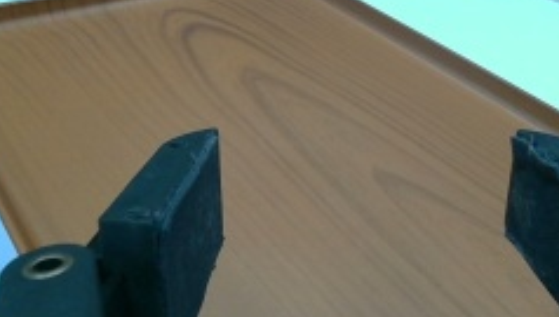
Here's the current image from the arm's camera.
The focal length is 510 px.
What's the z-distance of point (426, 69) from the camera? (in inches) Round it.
13 inches
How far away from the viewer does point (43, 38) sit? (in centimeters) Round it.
32 centimeters
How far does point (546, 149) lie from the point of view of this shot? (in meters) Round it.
0.09 meters
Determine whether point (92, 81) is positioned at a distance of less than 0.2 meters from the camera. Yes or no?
no
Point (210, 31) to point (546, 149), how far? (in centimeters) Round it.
28 centimeters
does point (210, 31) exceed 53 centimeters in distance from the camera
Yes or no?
no
